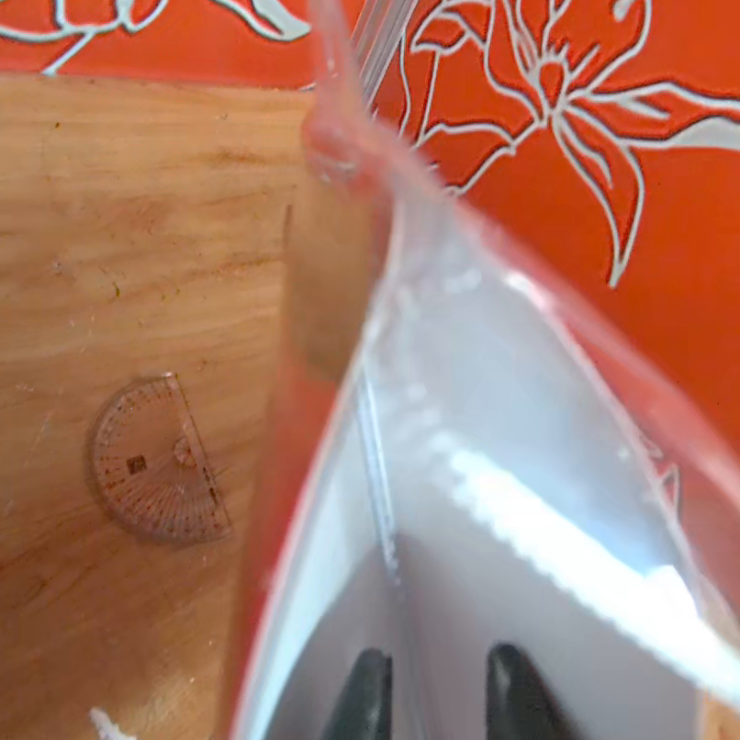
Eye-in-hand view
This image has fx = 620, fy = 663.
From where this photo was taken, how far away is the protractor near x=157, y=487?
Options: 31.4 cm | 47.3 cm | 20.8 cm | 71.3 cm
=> 31.4 cm
